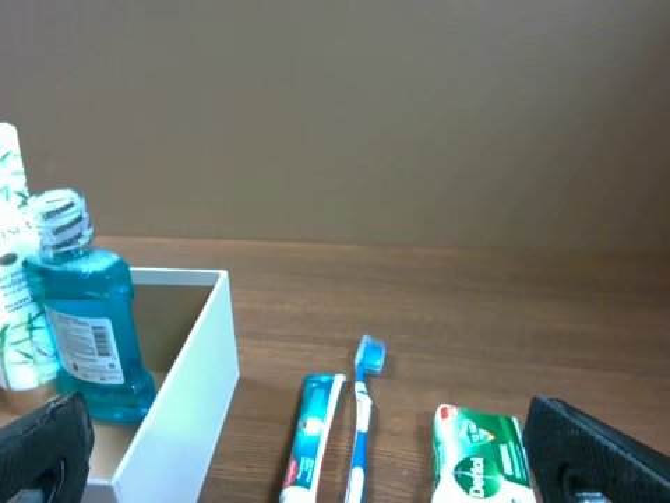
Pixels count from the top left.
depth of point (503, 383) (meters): 0.383
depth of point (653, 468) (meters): 0.065
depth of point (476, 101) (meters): 0.538
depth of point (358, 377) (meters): 0.375
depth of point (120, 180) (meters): 0.619
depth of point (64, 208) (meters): 0.270
